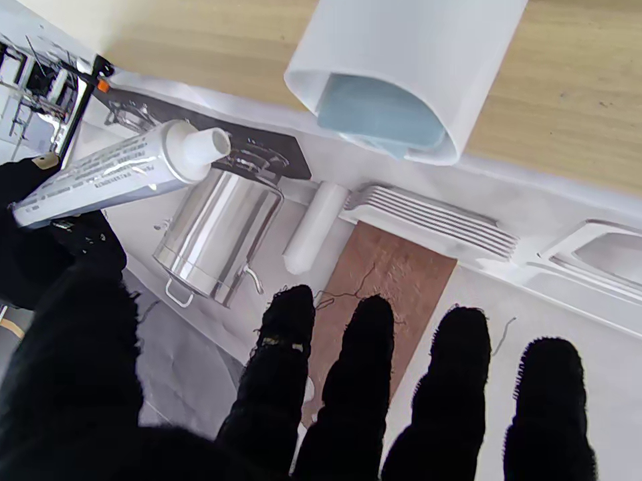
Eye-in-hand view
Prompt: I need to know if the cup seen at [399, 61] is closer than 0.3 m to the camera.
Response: yes

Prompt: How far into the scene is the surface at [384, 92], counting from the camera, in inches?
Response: about 8.2 in

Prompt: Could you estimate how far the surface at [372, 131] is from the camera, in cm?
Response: about 21.0 cm

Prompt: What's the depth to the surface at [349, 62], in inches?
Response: about 6.2 in

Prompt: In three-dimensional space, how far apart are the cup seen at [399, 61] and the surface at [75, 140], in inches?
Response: about 45.3 in

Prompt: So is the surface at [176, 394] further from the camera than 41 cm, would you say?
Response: yes

